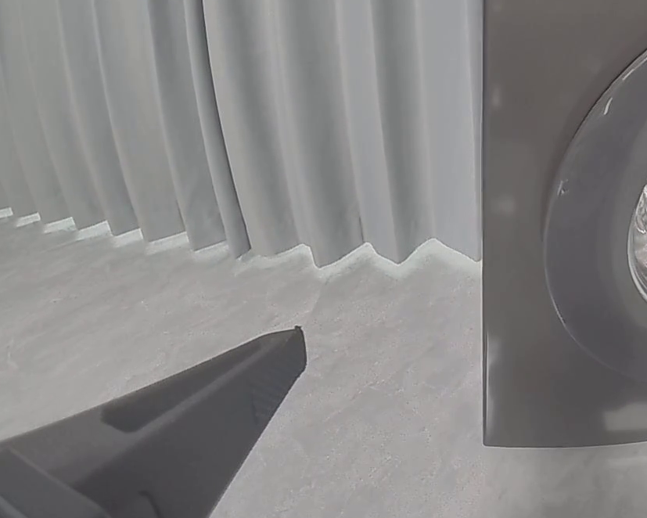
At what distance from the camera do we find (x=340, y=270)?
44.71 inches

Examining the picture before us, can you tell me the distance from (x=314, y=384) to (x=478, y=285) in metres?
0.439

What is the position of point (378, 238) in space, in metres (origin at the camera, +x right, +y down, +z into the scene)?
(0.140, -0.052, 1.088)

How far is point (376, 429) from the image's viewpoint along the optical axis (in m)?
0.743

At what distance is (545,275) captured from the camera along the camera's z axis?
36.0 cm

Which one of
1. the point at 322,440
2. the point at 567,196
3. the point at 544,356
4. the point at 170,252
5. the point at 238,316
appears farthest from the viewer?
the point at 170,252

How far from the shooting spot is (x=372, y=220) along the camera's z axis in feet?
3.493

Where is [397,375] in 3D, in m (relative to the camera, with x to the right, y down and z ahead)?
(0.133, 0.232, 0.827)

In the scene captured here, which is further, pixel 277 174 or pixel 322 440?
pixel 277 174

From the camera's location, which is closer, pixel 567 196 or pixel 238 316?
pixel 567 196

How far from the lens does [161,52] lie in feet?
3.115

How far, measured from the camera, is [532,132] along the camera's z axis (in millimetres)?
312

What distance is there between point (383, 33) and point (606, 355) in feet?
2.368

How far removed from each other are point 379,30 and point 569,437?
0.835m

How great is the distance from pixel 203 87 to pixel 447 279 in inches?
29.57

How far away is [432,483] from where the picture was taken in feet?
2.084

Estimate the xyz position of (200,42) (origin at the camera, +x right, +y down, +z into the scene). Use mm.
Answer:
(-314, -467, 889)

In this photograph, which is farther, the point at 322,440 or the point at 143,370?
the point at 143,370

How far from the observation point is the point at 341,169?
1027mm

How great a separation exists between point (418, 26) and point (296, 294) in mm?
705

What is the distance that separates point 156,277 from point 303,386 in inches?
23.82

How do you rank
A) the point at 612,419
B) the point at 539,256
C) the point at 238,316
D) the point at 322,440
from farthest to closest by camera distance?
the point at 238,316
the point at 322,440
the point at 612,419
the point at 539,256

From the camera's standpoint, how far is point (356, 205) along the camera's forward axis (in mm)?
1090
